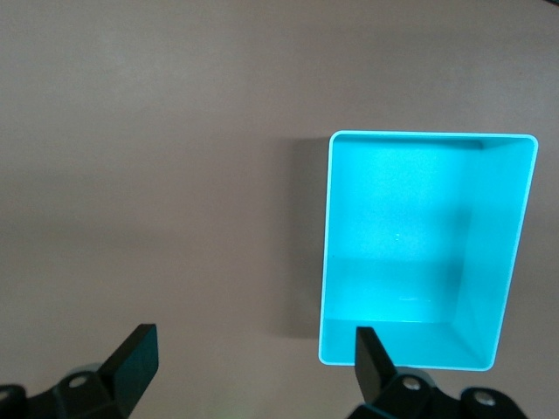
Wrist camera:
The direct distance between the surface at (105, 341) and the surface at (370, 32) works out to 67 cm.
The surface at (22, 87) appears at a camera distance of 50 cm.
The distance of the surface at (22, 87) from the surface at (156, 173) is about 23 cm.
